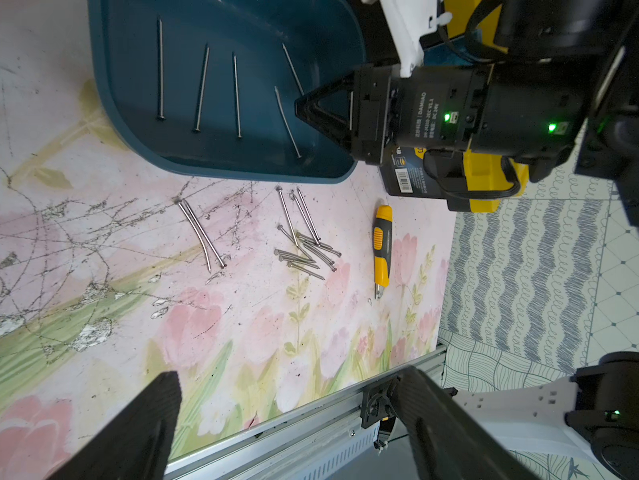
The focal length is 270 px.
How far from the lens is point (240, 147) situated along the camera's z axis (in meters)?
0.263

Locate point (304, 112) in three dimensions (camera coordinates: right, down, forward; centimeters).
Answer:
(-1.5, -11.5, 25.7)

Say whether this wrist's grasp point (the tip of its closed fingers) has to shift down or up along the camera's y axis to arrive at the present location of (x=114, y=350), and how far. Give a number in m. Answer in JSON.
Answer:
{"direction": "down", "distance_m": 0.037}

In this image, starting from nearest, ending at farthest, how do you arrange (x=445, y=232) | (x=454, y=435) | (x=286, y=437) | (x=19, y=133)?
(x=454, y=435) < (x=19, y=133) < (x=286, y=437) < (x=445, y=232)

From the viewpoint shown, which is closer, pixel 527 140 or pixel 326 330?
pixel 527 140

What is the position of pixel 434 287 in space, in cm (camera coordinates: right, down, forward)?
(27.6, 10.7, 69.6)

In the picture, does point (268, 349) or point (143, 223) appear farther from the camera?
point (268, 349)

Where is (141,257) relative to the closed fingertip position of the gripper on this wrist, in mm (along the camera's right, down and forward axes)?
(-140, -35, 116)

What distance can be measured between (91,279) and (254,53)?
243 millimetres

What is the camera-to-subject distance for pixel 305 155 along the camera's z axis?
0.328 metres

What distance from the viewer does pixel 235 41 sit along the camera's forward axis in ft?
0.808

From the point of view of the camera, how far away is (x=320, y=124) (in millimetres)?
253

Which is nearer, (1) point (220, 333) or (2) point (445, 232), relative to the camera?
(1) point (220, 333)

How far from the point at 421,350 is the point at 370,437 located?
0.236m

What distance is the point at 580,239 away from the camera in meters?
0.657

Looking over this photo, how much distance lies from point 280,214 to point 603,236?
0.713 meters

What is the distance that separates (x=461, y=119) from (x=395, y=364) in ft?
1.672

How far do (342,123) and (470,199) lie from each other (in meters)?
0.225

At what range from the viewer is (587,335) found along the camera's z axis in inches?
25.10

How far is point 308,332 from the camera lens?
37.7cm

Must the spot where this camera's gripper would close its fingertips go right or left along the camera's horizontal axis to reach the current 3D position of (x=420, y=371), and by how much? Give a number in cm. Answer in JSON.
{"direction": "right", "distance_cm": 4.4}

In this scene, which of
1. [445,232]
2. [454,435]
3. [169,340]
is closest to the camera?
[454,435]

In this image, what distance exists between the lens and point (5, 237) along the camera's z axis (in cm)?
15.1

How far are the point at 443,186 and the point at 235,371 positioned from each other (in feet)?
1.148

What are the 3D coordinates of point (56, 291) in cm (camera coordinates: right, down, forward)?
(-18.9, 3.5, 17.4)

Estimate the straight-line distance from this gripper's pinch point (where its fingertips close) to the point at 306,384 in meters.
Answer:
0.324

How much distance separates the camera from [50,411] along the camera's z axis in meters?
0.179
